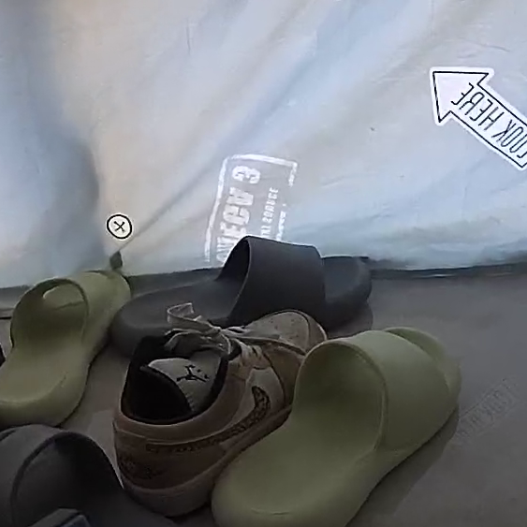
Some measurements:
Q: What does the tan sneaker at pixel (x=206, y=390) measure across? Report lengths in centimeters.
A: about 11.8cm
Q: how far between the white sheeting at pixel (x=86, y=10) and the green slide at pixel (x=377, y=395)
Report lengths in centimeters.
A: about 46.0cm
